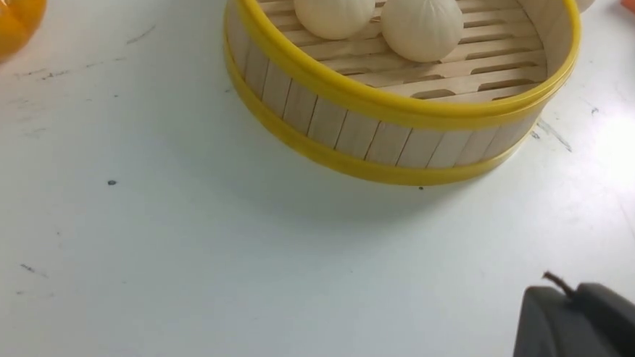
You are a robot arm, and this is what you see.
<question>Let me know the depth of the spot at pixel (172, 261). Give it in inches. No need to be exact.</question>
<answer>13 inches.</answer>
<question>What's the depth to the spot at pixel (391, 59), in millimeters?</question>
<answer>410 millimeters.</answer>
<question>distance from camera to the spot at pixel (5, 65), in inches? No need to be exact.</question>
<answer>15 inches.</answer>
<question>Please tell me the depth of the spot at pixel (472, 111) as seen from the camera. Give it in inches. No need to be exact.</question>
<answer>14 inches.</answer>
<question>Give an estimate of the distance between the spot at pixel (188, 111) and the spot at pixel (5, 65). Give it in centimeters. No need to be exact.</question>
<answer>11 centimeters.</answer>
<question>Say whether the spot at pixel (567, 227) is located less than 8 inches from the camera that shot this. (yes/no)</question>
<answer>No.</answer>
